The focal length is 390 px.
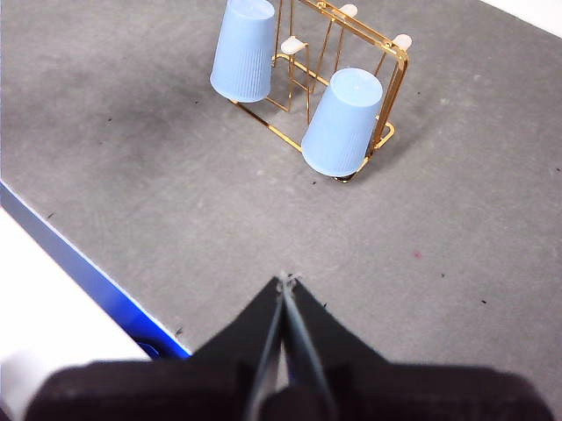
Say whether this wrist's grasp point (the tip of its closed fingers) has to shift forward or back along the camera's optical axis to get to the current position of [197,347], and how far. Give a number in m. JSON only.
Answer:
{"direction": "forward", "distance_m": 0.286}

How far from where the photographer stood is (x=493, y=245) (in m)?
0.496

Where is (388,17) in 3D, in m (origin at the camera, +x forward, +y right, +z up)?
(0.686, 0.173, 0.330)

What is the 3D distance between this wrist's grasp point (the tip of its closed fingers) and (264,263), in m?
0.338

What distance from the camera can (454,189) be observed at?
531mm

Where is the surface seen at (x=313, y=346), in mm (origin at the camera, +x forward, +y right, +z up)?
(85, 5, -30)

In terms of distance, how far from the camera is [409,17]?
689mm

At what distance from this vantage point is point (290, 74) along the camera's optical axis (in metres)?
0.604

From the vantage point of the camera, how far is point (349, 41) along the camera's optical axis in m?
0.654

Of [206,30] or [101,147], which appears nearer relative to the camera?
[101,147]

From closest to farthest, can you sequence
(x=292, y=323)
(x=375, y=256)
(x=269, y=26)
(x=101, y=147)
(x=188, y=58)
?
1. (x=292, y=323)
2. (x=269, y=26)
3. (x=375, y=256)
4. (x=101, y=147)
5. (x=188, y=58)

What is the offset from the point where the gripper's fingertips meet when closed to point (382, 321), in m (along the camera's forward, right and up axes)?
(0.311, 0.106, -0.100)

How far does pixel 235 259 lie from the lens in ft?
1.537

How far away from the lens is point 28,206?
0.480m

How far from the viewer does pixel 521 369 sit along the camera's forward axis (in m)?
0.429

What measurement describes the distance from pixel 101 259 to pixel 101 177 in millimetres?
112

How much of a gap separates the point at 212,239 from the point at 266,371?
1.298 ft

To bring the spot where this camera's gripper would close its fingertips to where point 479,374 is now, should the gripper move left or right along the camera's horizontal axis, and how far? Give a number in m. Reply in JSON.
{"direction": "right", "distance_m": 0.028}

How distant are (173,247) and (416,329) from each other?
11.56 inches

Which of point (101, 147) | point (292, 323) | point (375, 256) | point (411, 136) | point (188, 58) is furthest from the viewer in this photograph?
point (188, 58)

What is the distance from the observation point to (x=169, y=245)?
18.51 inches

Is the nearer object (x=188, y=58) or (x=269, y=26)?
(x=269, y=26)

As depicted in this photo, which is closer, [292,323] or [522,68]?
[292,323]

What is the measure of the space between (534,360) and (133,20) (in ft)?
2.403

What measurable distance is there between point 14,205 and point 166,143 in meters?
0.197

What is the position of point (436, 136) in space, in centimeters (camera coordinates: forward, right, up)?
(57.1, 21.4, 10.5)

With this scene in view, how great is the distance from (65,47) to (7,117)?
0.474ft
